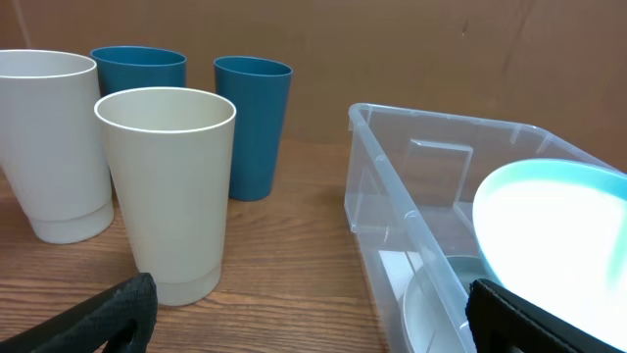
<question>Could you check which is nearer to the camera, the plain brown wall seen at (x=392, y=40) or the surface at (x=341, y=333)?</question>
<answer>The surface at (x=341, y=333) is nearer.</answer>
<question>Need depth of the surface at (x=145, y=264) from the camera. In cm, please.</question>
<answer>Roughly 24.8 centimeters from the viewpoint.</answer>
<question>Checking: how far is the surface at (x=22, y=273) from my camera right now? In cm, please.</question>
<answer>27.6 centimeters from the camera.</answer>
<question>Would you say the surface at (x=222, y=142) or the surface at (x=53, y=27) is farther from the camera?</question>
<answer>I'd go with the surface at (x=53, y=27).</answer>
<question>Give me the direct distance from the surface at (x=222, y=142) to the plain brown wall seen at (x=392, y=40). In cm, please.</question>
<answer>Roughly 42.3 centimeters.</answer>
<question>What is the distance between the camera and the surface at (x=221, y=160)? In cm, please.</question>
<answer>About 22.7 centimeters.</answer>
